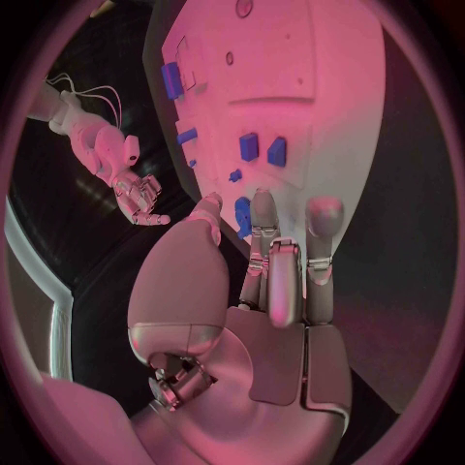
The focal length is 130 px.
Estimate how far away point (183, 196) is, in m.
1.131
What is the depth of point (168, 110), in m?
0.328
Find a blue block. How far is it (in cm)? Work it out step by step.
Pixel: (276, 154)
Edges: (276, 139), (276, 165)
Apparent size = 165 - 139 = 26 px
Real size ≈ 2.1 cm
Distance from the camera = focal length * real size / apparent size = 130 * 2.1 / 26 = 10.5 cm
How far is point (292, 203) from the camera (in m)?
0.143
